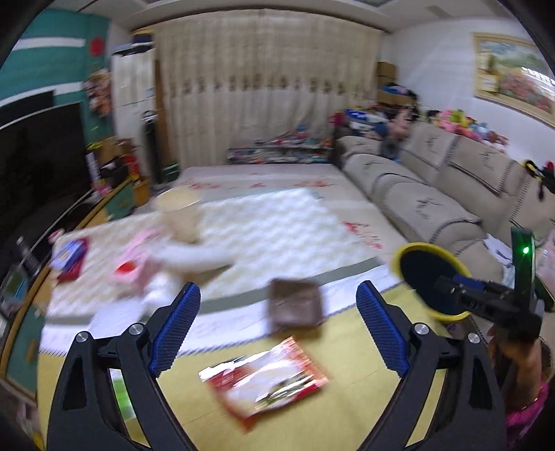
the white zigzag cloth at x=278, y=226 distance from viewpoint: 40.9cm
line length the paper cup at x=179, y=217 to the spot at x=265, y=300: 18.3cm
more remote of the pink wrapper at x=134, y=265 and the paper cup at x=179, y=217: The paper cup
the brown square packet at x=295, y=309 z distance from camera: 23.1cm
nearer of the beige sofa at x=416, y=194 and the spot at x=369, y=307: The spot at x=369, y=307
